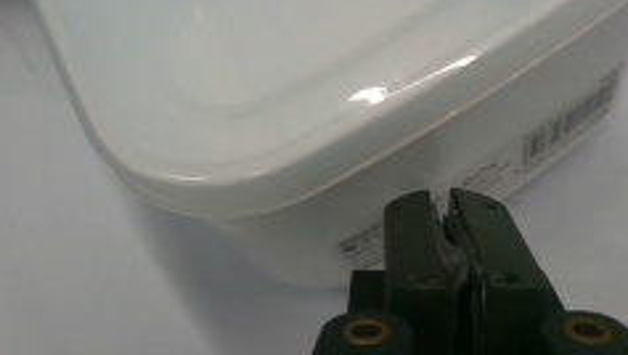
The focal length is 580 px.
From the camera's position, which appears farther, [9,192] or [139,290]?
[9,192]

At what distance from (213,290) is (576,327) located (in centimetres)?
10.2

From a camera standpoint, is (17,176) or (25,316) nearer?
(25,316)

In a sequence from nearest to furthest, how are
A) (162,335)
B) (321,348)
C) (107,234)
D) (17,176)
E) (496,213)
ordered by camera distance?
(321,348), (496,213), (162,335), (107,234), (17,176)

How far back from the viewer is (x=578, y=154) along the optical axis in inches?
5.32

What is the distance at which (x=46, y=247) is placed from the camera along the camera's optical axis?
17.3 centimetres

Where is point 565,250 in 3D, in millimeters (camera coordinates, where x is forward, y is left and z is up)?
(125, -58, -17)

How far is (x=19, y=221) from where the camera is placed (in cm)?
18.1

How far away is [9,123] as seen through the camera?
0.664 feet

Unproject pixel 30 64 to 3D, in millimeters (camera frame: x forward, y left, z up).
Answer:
(213, 96, 38)

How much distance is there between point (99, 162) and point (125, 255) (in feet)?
0.11

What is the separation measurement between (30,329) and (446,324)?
0.13 metres

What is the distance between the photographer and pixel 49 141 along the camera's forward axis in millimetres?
193

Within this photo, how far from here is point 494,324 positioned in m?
0.07

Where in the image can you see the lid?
[337,35]

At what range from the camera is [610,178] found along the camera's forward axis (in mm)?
130

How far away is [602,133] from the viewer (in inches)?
5.34

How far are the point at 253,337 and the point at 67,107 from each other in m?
0.10
